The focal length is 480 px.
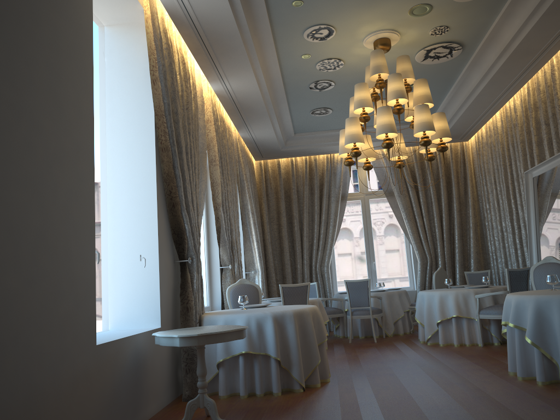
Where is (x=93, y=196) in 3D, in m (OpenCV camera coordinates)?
(-1.39, -0.10, 3.62)

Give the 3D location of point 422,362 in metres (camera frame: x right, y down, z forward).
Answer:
(1.81, 1.94, 6.16)

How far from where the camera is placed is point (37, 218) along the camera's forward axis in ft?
9.45

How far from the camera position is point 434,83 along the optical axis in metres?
8.32

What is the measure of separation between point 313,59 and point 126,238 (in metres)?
3.87

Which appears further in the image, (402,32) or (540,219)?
(540,219)

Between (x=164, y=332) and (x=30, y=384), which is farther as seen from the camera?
(x=164, y=332)

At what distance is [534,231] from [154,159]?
5.95 metres

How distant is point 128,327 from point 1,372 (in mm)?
2416

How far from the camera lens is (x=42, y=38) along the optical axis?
310 centimetres

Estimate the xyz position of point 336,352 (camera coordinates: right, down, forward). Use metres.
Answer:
(0.88, 2.23, 7.58)

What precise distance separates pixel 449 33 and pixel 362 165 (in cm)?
535

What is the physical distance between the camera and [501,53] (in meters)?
6.88

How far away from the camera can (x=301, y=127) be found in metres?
10.2

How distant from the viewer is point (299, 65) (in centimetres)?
727

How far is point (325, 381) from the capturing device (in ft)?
17.7

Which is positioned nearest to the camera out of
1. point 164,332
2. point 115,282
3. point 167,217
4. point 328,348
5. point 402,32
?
point 164,332

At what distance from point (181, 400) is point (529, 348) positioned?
3.57m

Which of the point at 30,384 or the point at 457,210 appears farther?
the point at 457,210

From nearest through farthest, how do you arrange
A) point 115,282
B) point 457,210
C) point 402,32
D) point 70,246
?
point 70,246 < point 115,282 < point 402,32 < point 457,210

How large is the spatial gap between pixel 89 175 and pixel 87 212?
0.29 m

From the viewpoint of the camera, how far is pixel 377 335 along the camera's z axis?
9.08 metres

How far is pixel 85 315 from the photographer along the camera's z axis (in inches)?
132
